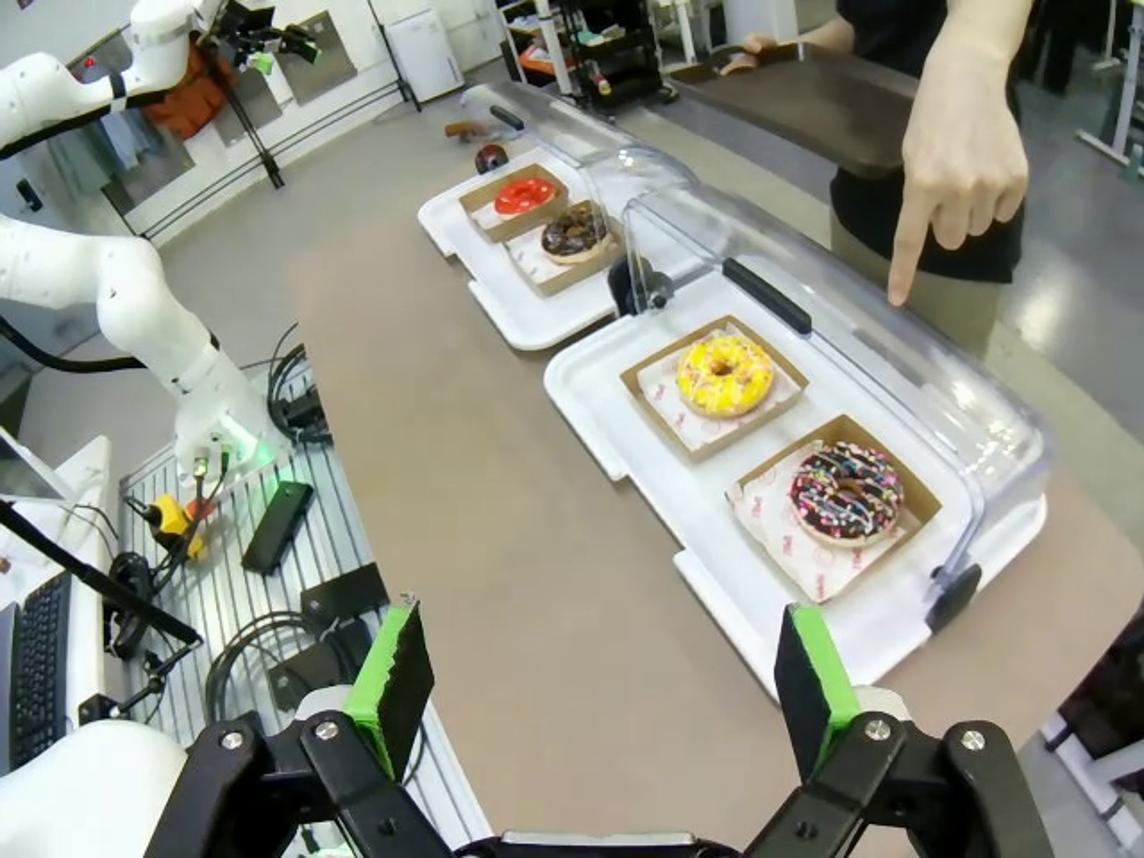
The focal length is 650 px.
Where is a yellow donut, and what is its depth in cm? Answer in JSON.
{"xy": [724, 376], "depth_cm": 64.6}
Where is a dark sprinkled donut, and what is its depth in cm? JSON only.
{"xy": [578, 231], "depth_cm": 83.4}
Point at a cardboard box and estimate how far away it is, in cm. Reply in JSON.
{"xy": [721, 433], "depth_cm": 61.2}
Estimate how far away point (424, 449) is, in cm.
70.3
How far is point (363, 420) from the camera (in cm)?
75.8
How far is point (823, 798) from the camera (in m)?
0.074
